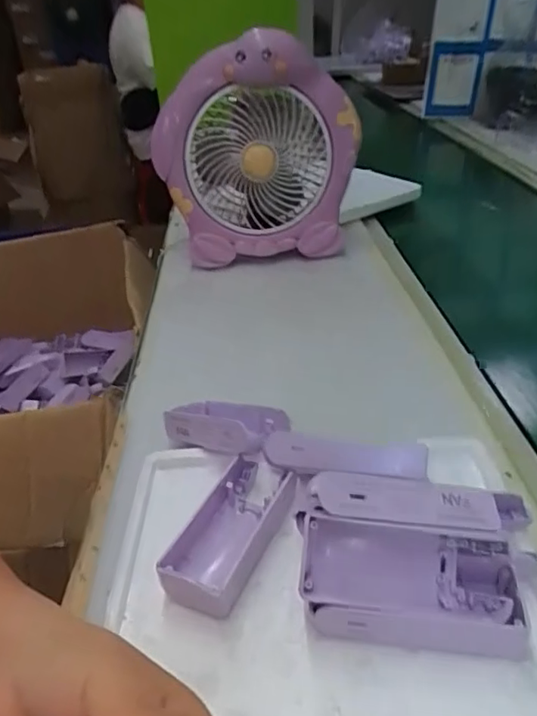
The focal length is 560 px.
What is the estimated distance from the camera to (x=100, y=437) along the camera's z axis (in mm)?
544

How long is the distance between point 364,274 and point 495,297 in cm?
128.7

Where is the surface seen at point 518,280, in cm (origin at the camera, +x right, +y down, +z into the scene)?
(76.3, -23.6, 172.5)

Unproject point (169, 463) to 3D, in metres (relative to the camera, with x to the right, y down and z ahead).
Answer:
(-0.075, 0.079, 0.424)

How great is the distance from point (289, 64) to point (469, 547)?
56.9 centimetres

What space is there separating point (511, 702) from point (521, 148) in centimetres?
119.6

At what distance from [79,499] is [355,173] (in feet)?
2.395

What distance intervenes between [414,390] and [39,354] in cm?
66.6

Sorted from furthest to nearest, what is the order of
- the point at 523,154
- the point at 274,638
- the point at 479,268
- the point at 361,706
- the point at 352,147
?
the point at 479,268 → the point at 523,154 → the point at 352,147 → the point at 274,638 → the point at 361,706

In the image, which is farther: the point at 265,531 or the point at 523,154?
the point at 523,154

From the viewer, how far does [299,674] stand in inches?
11.61

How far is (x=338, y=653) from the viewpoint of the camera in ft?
0.994

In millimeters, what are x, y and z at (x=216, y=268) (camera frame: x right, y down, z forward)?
(-70, -121, 754)

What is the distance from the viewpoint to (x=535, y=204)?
1385 mm

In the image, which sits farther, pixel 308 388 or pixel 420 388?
pixel 308 388

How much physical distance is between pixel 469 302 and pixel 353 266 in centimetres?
129.6

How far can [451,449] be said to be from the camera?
0.425 metres

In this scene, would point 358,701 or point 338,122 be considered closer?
point 358,701

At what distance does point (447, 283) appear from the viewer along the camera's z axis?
6.096 feet

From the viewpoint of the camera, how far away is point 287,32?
0.652m

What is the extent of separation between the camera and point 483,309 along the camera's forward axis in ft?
6.183

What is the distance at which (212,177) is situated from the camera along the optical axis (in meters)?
0.767

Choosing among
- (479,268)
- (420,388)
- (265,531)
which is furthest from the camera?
(479,268)
